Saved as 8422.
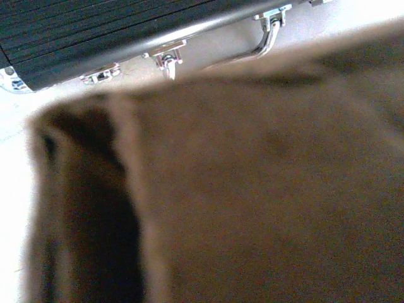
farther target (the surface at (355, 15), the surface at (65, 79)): the surface at (355, 15)
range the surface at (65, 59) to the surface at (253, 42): 166 millimetres
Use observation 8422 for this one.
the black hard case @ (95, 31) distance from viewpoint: 136 millimetres
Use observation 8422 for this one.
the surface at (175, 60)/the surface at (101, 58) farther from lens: the surface at (175, 60)
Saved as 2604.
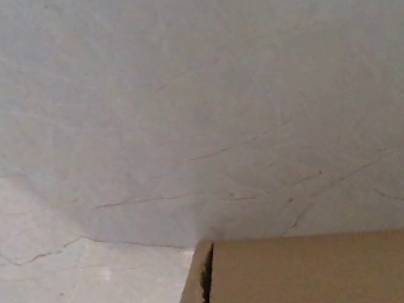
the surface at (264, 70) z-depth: 198 millimetres
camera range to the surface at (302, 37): 193 millimetres
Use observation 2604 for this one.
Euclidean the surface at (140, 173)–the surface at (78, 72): 47 millimetres
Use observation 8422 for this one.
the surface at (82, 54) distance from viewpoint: 138 millimetres
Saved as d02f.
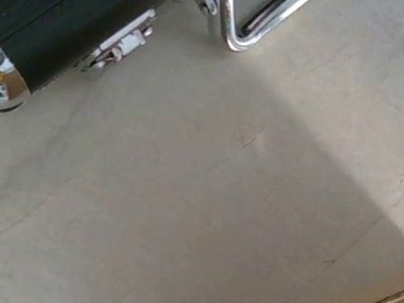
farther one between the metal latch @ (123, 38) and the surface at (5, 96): the metal latch @ (123, 38)
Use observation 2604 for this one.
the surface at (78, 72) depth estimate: 197 millimetres
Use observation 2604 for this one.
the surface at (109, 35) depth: 193 millimetres
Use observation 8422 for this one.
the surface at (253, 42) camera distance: 230 millimetres
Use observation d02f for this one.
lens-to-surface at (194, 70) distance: 235 millimetres
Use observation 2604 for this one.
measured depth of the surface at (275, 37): 193 millimetres
